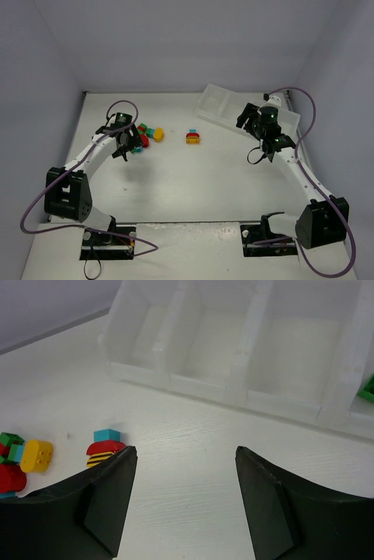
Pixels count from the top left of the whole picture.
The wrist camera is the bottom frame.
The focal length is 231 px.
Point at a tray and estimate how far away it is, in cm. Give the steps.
Position in the image: (233, 394)
Edges: (105, 359), (367, 359)
Span in pixels = 367 − 105 = 262 px
Actual span ≈ 36.8 cm
Distance = focal length × actual span ÷ span in pixels = 231 × 36.8 ÷ 262 = 32.4 cm
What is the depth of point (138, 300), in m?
0.42
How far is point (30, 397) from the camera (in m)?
0.51
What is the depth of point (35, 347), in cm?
55.2
